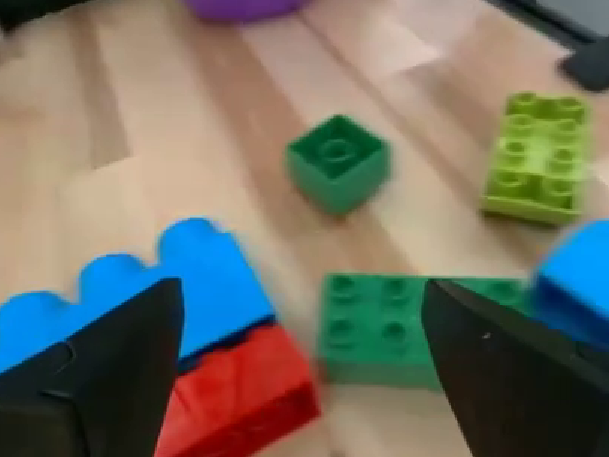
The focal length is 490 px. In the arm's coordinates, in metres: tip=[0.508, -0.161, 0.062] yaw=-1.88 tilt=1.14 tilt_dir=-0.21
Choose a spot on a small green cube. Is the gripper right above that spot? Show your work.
Small green cube: at (339, 163)
Going straight down, the gripper lands at: (338, 416)
Gap right in the picture ~ 0.013 m
Gap up in the picture ~ 0.092 m
Picture right, in the arm's axes = (cos(yaw), sin(yaw)) = (cos(-1.88), sin(-1.88)) = (-0.304, -0.953)
Picture up, in the arm's axes = (-sin(yaw), cos(yaw)) = (0.953, -0.304)
Move = gap right * picture right + gap up * picture up = 0.013 * (-0.304, -0.953) + 0.092 * (0.953, -0.304) = (0.084, -0.040) m
Goal = tip + move = (0.508, -0.161) + (0.084, -0.040) = (0.592, -0.201) m
Distance to move = sqrt(0.084**2 + (-0.040)**2) = 0.093 m
Lined up (within 0.02 m)? 0.093 >= 0.02, so no
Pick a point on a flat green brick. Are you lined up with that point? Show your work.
Flat green brick: at (382, 326)
Going straight down, the gripper lands at: (338, 416)
Gap right in the picture ~ 0.018 m
Gap up in the picture ~ 0.018 m
Picture right, in the arm's axes = (cos(yaw), sin(yaw)) = (cos(-1.88), sin(-1.88)) = (-0.304, -0.953)
Picture up, in the arm's axes = (-sin(yaw), cos(yaw)) = (0.953, -0.304)
Move = gap right * picture right + gap up * picture up = 0.018 * (-0.304, -0.953) + 0.018 * (0.953, -0.304) = (0.012, -0.023) m
Goal = tip + move = (0.508, -0.161) + (0.012, -0.023) = (0.520, -0.184) m
Distance to move = sqrt(0.012**2 + (-0.023)**2) = 0.026 m
Lined up (within 0.02 m)? 0.026 >= 0.02, so no
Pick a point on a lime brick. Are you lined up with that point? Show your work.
Lime brick: at (538, 156)
Going straight down, the gripper lands at: (338, 416)
Gap right in the picture ~ 0.088 m
Gap up in the picture ~ 0.083 m
Picture right, in the arm's axes = (cos(yaw), sin(yaw)) = (cos(-1.88), sin(-1.88)) = (-0.304, -0.953)
Picture up, in the arm's axes = (-sin(yaw), cos(yaw)) = (0.953, -0.304)
Move = gap right * picture right + gap up * picture up = 0.088 * (-0.304, -0.953) + 0.083 * (0.953, -0.304) = (0.052, -0.109) m
Goal = tip + move = (0.508, -0.161) + (0.052, -0.109) = (0.560, -0.270) m
Distance to move = sqrt(0.052**2 + (-0.109)**2) = 0.121 m
Lined up (within 0.02 m)? 0.121 >= 0.02, so no
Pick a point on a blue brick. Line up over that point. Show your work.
Blue brick: at (217, 269)
Going straight down, the gripper lands at: (338, 416)
Gap right in the picture ~ -0.031 m
Gap up in the picture ~ 0.036 m
Picture right, in the arm's axes = (cos(yaw), sin(yaw)) = (cos(-1.88), sin(-1.88)) = (-0.304, -0.953)
Picture up, in the arm's axes = (-sin(yaw), cos(yaw)) = (0.953, -0.304)
Move = gap right * picture right + gap up * picture up = -0.031 * (-0.304, -0.953) + 0.036 * (0.953, -0.304) = (0.044, 0.019) m
Goal = tip + move = (0.508, -0.161) + (0.044, 0.019) = (0.552, -0.142) m
Distance to move = sqrt(0.044**2 + 0.019**2) = 0.048 m
Lined up before moving (within 0.02 m)? 0.048 >= 0.02, so no
